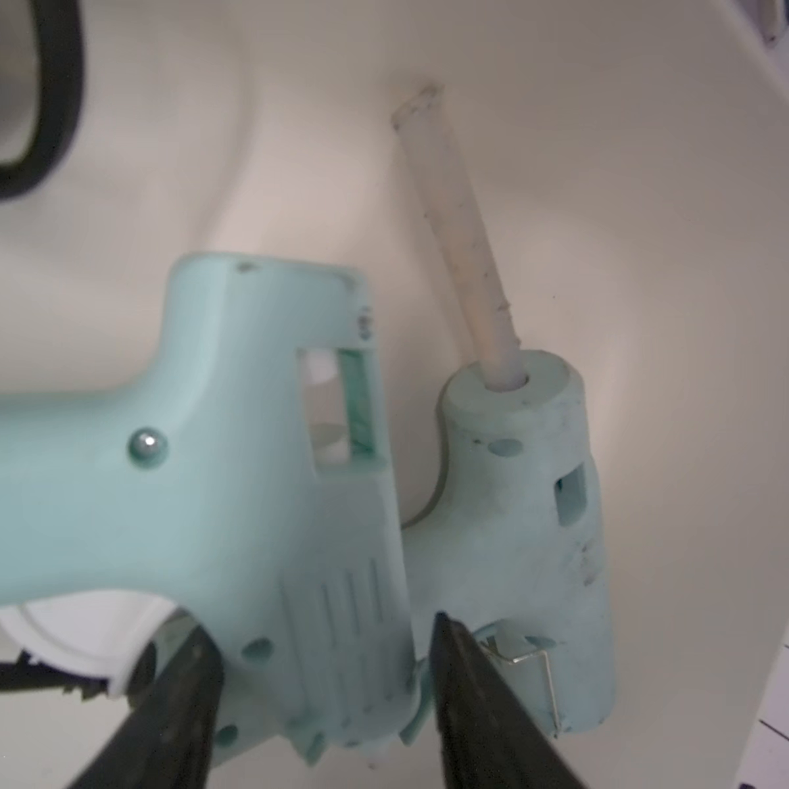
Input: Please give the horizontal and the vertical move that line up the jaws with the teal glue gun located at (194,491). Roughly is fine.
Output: 24mm to the left and 41mm up.
